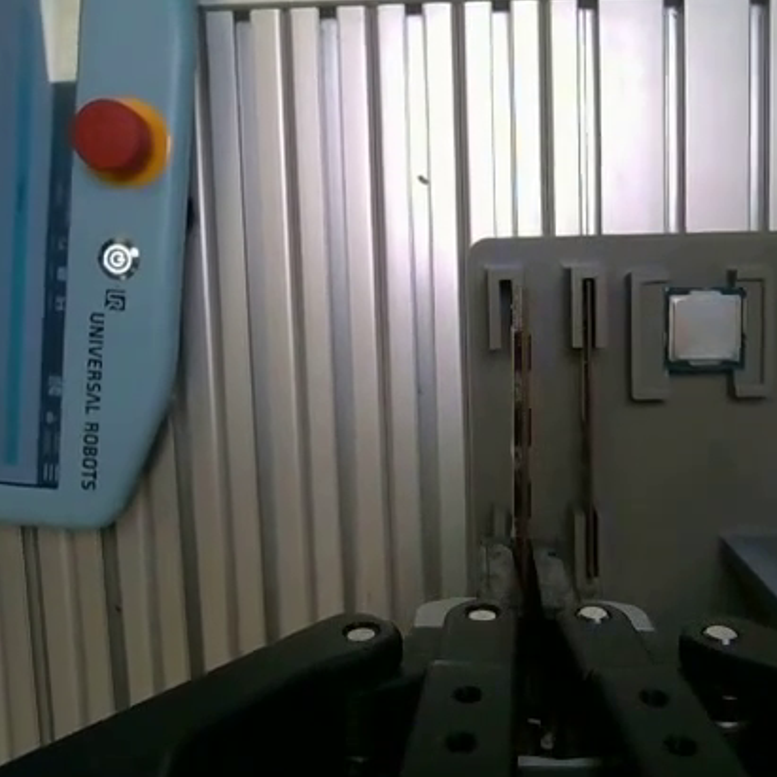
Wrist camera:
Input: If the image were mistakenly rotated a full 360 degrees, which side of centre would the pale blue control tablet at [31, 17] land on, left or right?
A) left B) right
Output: A
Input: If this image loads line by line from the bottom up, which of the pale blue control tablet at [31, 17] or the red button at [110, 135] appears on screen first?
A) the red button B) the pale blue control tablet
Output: A
